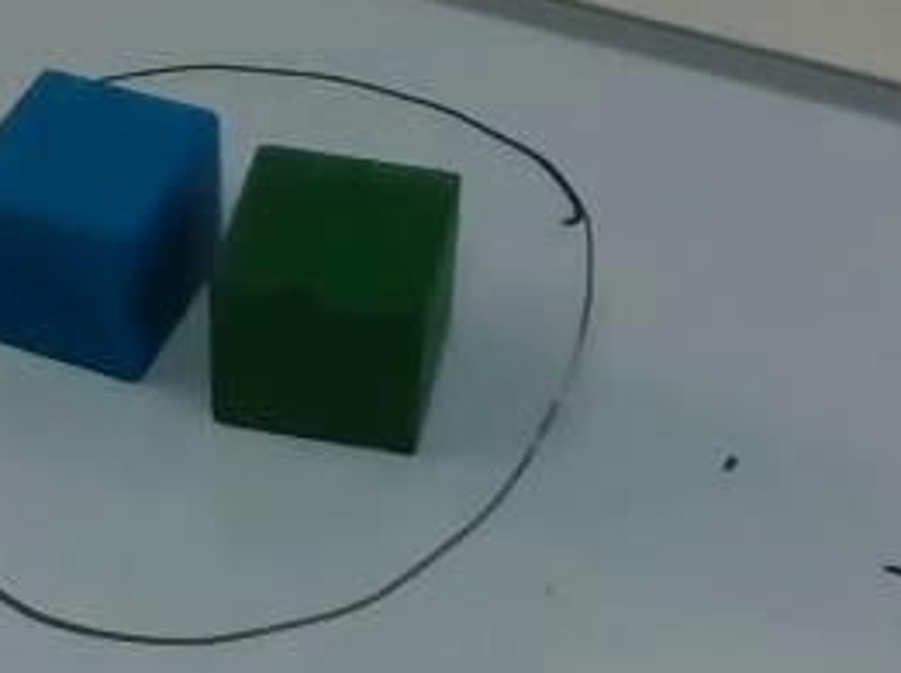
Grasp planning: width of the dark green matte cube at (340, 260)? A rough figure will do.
5 cm

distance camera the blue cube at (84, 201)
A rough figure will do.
49 cm

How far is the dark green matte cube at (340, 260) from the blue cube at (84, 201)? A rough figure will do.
6 cm

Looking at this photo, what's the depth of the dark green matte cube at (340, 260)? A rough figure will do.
48 cm

